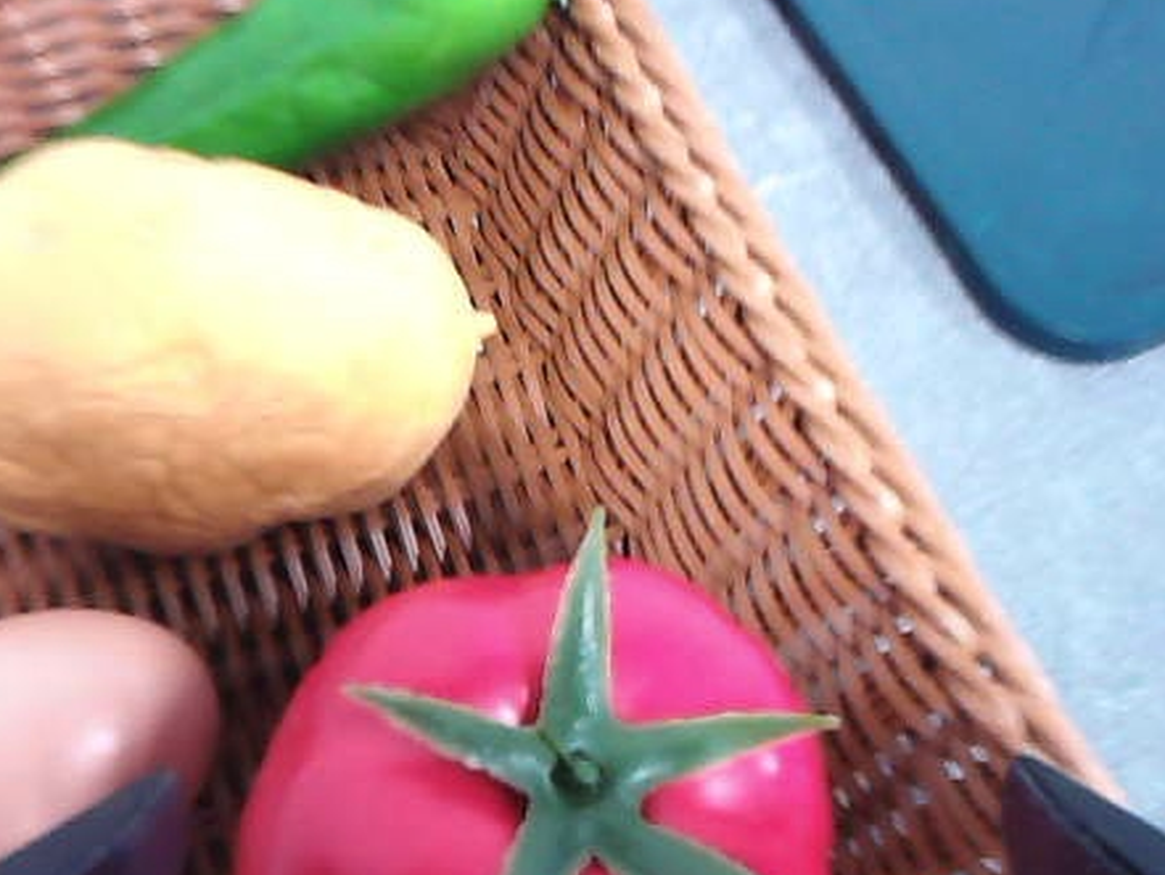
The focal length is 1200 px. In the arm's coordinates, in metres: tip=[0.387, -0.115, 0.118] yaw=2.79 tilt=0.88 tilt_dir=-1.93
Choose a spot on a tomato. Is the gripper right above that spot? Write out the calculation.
Tomato: at (540, 855)
Spot straight below the gripper: (607, 835)
Gap right in the picture ≈ -0.008 m
Gap up in the picture ≈ -0.003 m
Picture right, in the arm's axes = (cos(yaw), sin(yaw)) = (cos(2.79), sin(2.79)) = (-0.939, 0.344)
Picture up, in the arm's axes = (-sin(yaw), cos(yaw)) = (-0.344, -0.939)
Move = gap right × picture right + gap up × picture up = -0.008 × (-0.939, 0.344) + (-0.003) × (-0.344, -0.939) = (0.009, 0.000) m
Goal = tip + move = (0.387, -0.115) + (0.009, 0.000) = (0.396, -0.115) m
Length of the move = √(0.009² + 0.000²) = 0.009 m
Lined up (within 0.02 m)? 0.009 < 0.02, so yes
